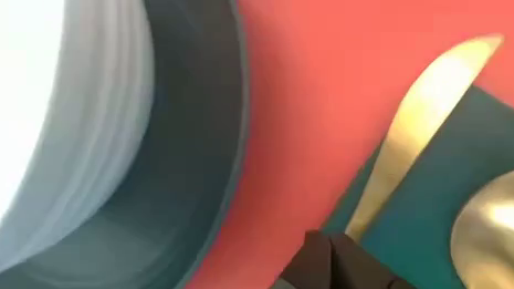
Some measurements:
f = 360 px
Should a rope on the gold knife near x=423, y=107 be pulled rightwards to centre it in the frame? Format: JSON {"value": "no"}
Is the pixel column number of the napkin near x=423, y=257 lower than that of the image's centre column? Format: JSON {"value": "no"}
